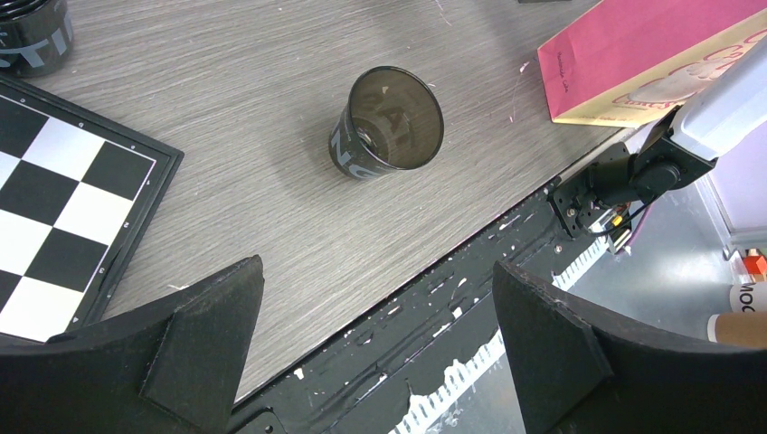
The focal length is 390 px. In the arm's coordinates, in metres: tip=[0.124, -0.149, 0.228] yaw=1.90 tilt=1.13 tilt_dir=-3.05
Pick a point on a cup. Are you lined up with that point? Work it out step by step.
Cup: at (387, 133)
Going straight down, the gripper lands at: (268, 285)
Gap right in the picture ≈ 0.100 m
Gap up in the picture ≈ 0.148 m
Picture right, in the arm's axes = (cos(yaw), sin(yaw)) = (cos(1.90), sin(1.90)) = (-0.323, 0.946)
Picture up, in the arm's axes = (-sin(yaw), cos(yaw)) = (-0.946, -0.323)
Move = gap right · picture right + gap up · picture up = 0.100 · (-0.323, 0.946) + 0.148 · (-0.946, -0.323) = (-0.172, 0.047) m
New position = tip + move = (0.124, -0.149) + (-0.172, 0.047) = (-0.048, -0.102) m
Length of the move = √((-0.172)² + 0.047²) = 0.178 m
Lined up (within 0.02 m)? 0.178 ≥ 0.02, so no
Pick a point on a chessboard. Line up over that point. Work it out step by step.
Chessboard: at (86, 172)
Going straight down, the gripper lands at: (268, 285)
Gap right in the picture ≈ -0.137 m
Gap up in the picture ≈ 0.078 m
Picture right, in the arm's axes = (cos(yaw), sin(yaw)) = (cos(1.90), sin(1.90)) = (-0.323, 0.946)
Picture up, in the arm's axes = (-sin(yaw), cos(yaw)) = (-0.946, -0.323)
Move = gap right · picture right + gap up · picture up = -0.137 · (-0.323, 0.946) + 0.078 · (-0.946, -0.323) = (-0.030, -0.155) m
New position = tip + move = (0.124, -0.149) + (-0.030, -0.155) = (0.094, -0.304) m
Length of the move = √((-0.030)² + (-0.155)²) = 0.158 m
Already lined up (within 0.02 m)? 0.158 ≥ 0.02, so no
